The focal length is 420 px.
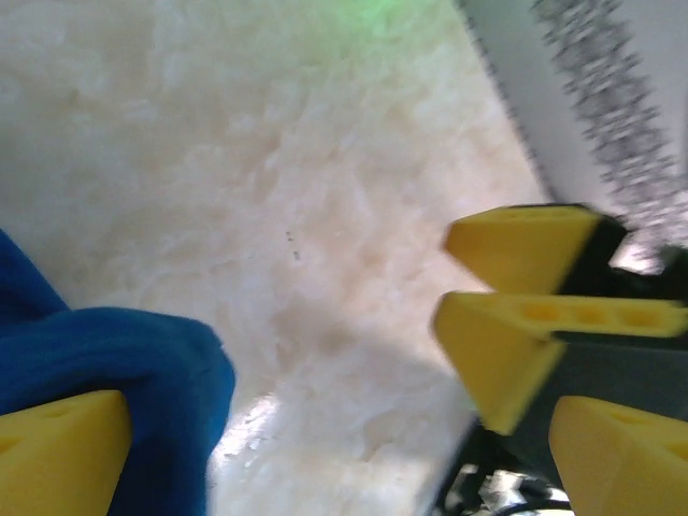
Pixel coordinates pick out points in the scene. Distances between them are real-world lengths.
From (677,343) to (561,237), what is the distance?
0.306 ft

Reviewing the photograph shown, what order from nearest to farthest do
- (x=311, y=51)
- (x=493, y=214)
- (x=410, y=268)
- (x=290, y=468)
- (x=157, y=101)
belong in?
(x=493, y=214) < (x=157, y=101) < (x=290, y=468) < (x=311, y=51) < (x=410, y=268)

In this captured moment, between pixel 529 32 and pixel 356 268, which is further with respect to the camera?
pixel 529 32

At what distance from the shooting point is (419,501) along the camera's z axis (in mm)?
328

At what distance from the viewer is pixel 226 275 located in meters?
0.26

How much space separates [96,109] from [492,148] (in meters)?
0.37

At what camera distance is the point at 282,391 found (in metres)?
0.27

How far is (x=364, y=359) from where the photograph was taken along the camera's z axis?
12.26 inches

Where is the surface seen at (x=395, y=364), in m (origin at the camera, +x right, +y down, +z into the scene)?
(0.045, 0.080, 0.328)

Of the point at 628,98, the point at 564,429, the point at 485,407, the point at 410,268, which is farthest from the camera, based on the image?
the point at 628,98

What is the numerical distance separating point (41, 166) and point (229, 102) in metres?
0.11

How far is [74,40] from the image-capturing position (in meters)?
0.22

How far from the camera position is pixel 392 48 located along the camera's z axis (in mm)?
365

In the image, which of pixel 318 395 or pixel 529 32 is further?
pixel 529 32

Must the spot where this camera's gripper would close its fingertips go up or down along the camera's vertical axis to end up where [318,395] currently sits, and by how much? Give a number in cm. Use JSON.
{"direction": "down", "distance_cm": 5.6}

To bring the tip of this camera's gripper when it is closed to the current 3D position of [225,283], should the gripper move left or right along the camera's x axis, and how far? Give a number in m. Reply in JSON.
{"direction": "left", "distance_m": 0.068}

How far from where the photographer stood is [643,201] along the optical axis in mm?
497

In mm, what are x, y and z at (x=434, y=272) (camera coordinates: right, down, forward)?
(85, 9, 367)

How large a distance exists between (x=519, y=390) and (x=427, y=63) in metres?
0.36

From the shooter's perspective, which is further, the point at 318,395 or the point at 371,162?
the point at 371,162

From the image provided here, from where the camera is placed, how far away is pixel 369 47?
34.7cm

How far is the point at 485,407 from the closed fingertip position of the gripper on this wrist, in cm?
4.7

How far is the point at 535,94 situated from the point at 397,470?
0.45 m

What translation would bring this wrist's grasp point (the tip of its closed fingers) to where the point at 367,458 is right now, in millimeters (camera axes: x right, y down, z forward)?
(21, 107, 209)

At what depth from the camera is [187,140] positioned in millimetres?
249

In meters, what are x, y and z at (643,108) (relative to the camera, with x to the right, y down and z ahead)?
(0.325, -0.163, 0.444)

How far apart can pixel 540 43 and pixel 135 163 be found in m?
0.46
